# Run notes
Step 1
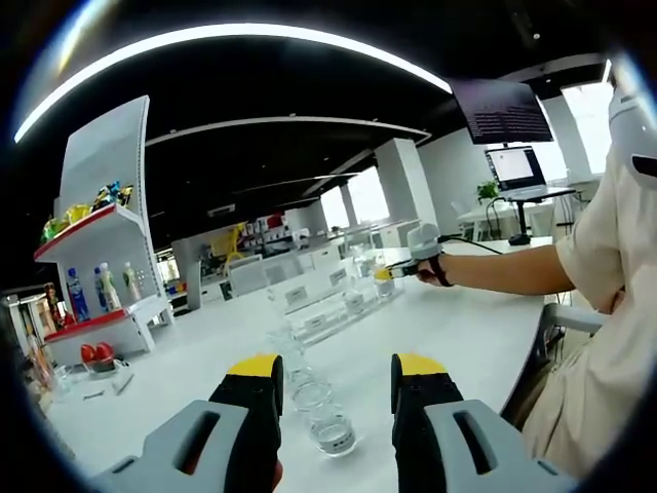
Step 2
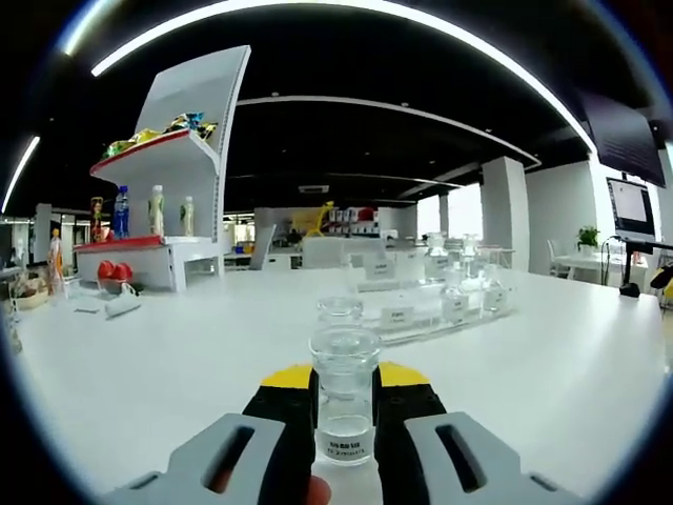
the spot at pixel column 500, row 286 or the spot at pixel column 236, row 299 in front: the spot at pixel column 500, row 286
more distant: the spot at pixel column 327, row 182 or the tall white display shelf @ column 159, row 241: the spot at pixel column 327, row 182
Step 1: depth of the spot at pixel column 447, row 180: 4.7 m
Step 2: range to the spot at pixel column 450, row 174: 4.7 m
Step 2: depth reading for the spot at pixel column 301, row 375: 0.1 m
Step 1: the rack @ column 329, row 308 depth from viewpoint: 0.5 m
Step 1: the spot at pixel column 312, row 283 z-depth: 0.5 m
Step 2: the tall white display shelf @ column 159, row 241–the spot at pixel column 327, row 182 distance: 5.2 m
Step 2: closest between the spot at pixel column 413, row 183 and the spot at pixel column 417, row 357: the spot at pixel column 417, row 357
